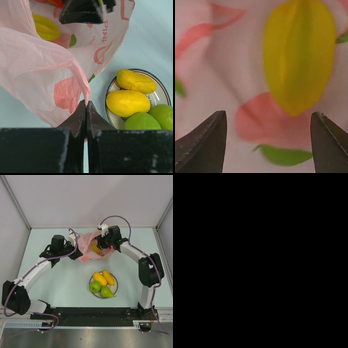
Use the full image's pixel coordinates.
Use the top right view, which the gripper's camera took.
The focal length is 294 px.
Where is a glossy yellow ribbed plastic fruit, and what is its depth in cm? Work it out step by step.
Location: (297, 50)
Edge pixels: (263, 54), (334, 54)
Apparent size = 334 - 263 = 71 px
True size ≈ 5.7 cm
Distance = focal length × true size / apparent size = 294 × 5.7 / 71 = 23.6 cm
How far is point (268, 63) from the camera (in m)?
0.239
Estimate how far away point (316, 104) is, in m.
0.260
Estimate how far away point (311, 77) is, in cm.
22.7
